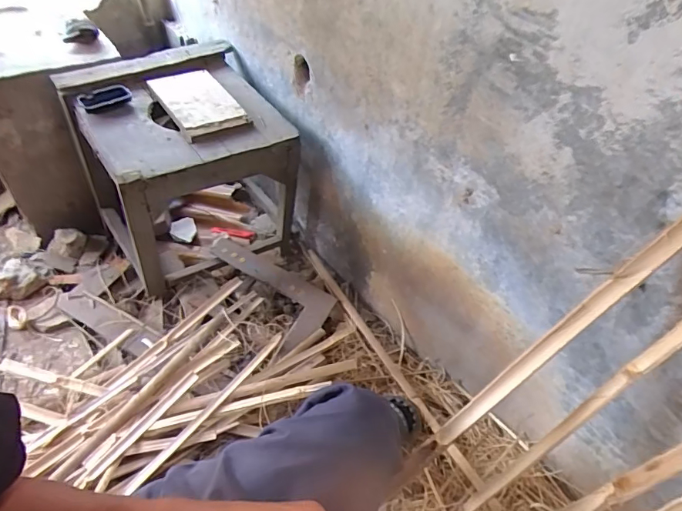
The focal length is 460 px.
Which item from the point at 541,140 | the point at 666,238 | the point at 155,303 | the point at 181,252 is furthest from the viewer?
the point at 181,252

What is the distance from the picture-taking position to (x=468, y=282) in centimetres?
93.5

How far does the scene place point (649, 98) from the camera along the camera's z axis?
54.9 centimetres

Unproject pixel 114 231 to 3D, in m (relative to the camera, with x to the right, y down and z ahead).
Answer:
(-0.665, -0.071, 1.351)

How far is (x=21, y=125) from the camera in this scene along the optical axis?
120.2 cm

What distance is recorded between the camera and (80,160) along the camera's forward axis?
1273 millimetres

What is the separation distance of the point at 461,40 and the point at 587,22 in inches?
7.72

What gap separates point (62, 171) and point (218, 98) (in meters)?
0.525

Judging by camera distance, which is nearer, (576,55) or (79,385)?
(576,55)

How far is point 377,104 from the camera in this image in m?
0.931

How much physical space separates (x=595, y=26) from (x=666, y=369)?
1.602ft

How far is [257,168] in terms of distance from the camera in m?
1.066

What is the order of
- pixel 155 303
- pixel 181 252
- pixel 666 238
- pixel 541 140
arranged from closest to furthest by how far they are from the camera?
pixel 666 238
pixel 541 140
pixel 155 303
pixel 181 252

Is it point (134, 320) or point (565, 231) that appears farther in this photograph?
point (134, 320)

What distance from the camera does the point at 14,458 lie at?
38.6 cm

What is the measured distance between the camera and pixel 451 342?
1.065m

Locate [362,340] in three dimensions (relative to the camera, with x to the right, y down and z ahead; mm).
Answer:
(56, 220, 1191)

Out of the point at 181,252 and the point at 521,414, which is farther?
the point at 181,252

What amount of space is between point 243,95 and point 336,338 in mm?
677

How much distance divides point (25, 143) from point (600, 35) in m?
1.338

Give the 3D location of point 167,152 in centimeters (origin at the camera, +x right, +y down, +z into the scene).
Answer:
(-37.5, -22.2, 99.5)

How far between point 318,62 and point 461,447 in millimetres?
904

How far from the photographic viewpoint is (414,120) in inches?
33.69
